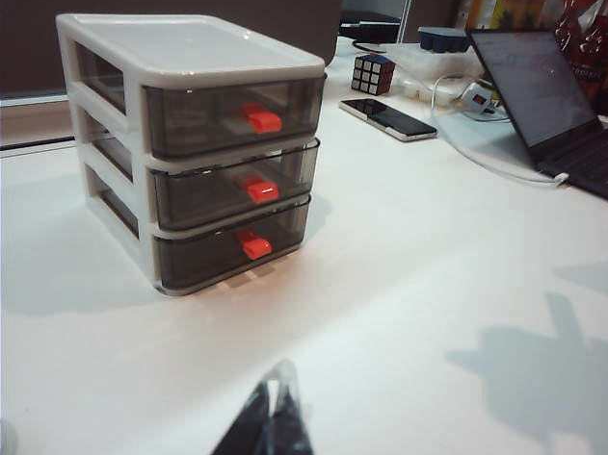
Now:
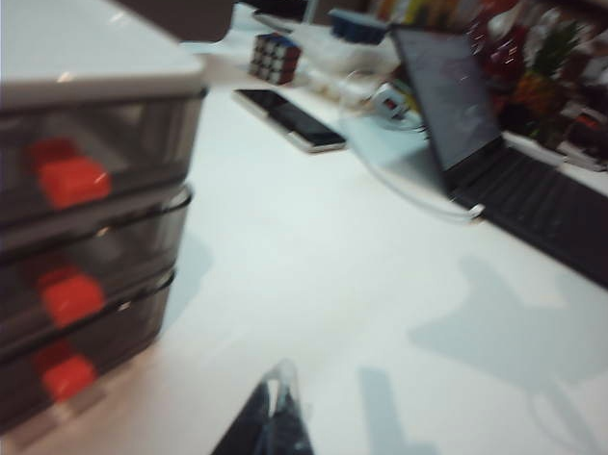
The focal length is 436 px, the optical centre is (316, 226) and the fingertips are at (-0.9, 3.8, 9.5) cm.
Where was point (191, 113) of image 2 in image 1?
[318, 91]
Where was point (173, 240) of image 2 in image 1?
[310, 173]
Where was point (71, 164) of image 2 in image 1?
[263, 113]
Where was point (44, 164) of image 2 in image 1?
[249, 114]
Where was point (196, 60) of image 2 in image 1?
[321, 58]
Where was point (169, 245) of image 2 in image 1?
[306, 180]
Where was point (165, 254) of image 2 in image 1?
[304, 185]
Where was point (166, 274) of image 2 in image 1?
[306, 196]
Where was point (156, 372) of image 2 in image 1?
[302, 262]
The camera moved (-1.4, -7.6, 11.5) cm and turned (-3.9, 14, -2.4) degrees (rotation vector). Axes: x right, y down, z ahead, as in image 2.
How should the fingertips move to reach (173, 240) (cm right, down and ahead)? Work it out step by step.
In image 1: (310, 173)
Lens distortion: small
Without the rotation = (310, 173) rotated by (3.9, -14, 2.4) degrees = (203, 138)
Disparity in y = 138 - 240 = -102 px
Pixels from centre = 138 - 226 = -88 px
Depth = (focal length * move down - pixels from centre * move ahead) / disparity = (436 * (-7.6) - (-88) * 11.5) / (-102) = (-3313.6 - (-1012)) / (-102) = -2301.6 / (-102) = 22.6 cm
Right of the camera = (x - centre x) * depth / focal length = (173 - 316) * 22.6 / 436 = -7.4 cm
Down from the camera = (y - centre y) * depth / focal length = (240 - 226) * 22.6 / 436 = 0.7 cm
From the fingertips = (right, down, depth) - fingertips = (-7.4, 0.7, 22.6) - (-0.9, 3.8, 9.5) = (-6.5, -3.1, 13.1) cm
If I closed now, would that point be between the fingertips? no
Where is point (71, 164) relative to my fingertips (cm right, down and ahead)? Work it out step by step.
In image 1: (263, 113)
Lens distortion: small
Without the rotation = (263, 113) rotated by (3.9, -14, 2.4) degrees = (153, 68)
Disparity in y = 68 - 164 = -96 px
Pixels from centre = 68 - 226 = -158 px
Depth = (focal length * move down - pixels from centre * move ahead) / disparity = (436 * (-7.6) - (-158) * 11.5) / (-96) = (-3313.6 - (-1817)) / (-96) = -1496.6 / (-96) = 15.6 cm
Right of the camera = (x - centre x) * depth / focal length = (71 - 316) * 15.6 / 436 = -8.8 cm
Down from the camera = (y - centre y) * depth / focal length = (164 - 226) * 15.6 / 436 = -2.2 cm
From the fingertips = (right, down, depth) - fingertips = (-8.8, -2.2, 15.6) - (-0.9, 3.8, 9.5) = (-7.9, -6.0, 6.1) cm
If I closed now, would that point be between the fingertips? no
